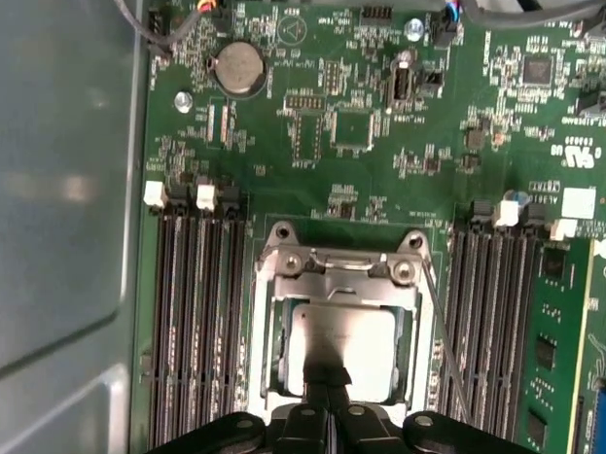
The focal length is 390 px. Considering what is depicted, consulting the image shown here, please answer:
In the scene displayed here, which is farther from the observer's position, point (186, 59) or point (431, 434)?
point (186, 59)

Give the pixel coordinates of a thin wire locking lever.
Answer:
(441, 326)

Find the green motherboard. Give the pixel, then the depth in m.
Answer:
(361, 130), 0.162 m

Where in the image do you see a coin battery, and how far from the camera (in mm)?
[236, 68], 158 mm

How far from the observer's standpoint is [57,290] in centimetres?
12.0

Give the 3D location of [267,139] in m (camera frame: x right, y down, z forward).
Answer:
(-0.015, -0.037, 0.164)

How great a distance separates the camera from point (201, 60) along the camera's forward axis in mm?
164

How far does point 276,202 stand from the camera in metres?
0.164

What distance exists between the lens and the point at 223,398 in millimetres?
166

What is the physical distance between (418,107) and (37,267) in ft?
0.488

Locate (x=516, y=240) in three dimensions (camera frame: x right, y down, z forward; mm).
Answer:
(86, 6, 154)

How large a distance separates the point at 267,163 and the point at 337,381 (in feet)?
0.298

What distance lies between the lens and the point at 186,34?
6.44 inches

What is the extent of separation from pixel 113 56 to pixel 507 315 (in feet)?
0.611

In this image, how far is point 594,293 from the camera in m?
0.160

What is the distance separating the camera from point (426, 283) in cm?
16.1

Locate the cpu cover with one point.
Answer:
(341, 284)

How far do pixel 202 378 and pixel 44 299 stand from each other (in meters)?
0.076

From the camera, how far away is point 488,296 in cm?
15.8

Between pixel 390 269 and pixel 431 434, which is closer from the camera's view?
pixel 431 434
